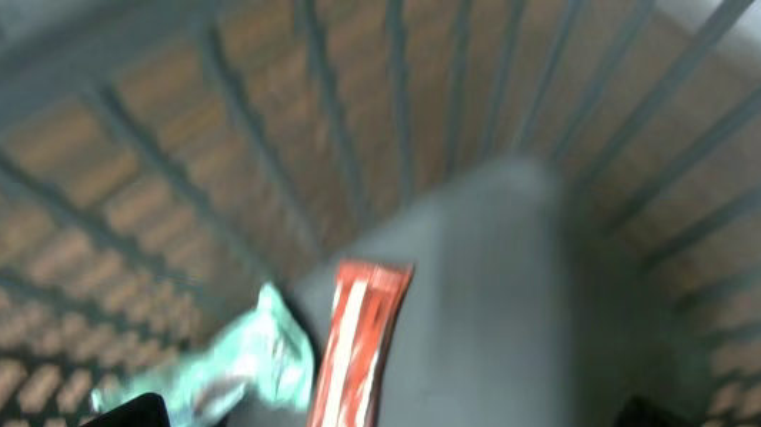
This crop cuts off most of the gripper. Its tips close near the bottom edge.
gripper advance needed to reach the red-brown bar at 371,284: 21.0 cm.
gripper advance needed to reach the pale green snack packet at 257,357: 16.8 cm.
